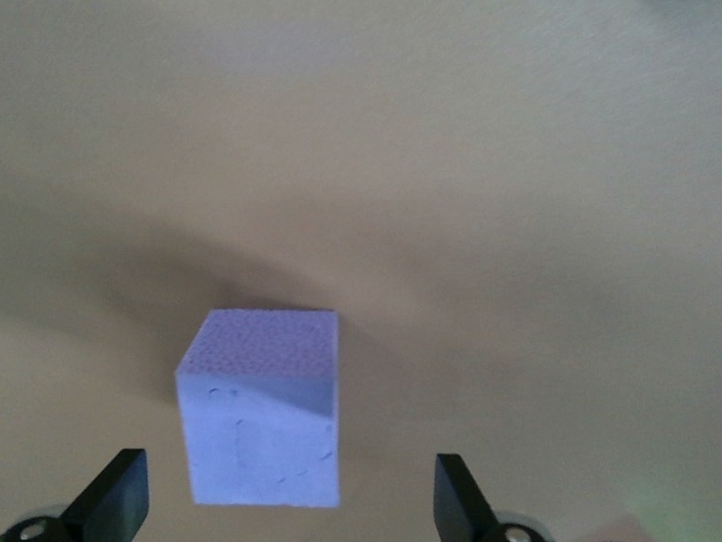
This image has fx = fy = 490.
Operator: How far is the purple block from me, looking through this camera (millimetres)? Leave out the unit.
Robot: 173
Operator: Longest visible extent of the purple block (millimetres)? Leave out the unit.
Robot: 81
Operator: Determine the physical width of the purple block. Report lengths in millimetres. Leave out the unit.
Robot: 56
